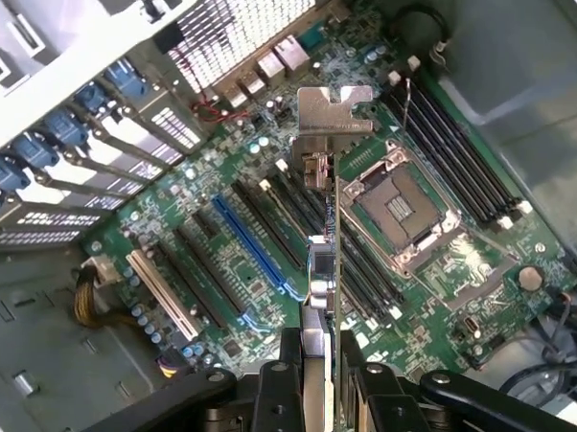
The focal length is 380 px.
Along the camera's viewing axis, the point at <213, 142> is 31.9 cm out.
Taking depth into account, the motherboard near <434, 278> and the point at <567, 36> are 18.7 cm apart.
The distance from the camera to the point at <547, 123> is 24.5 cm.
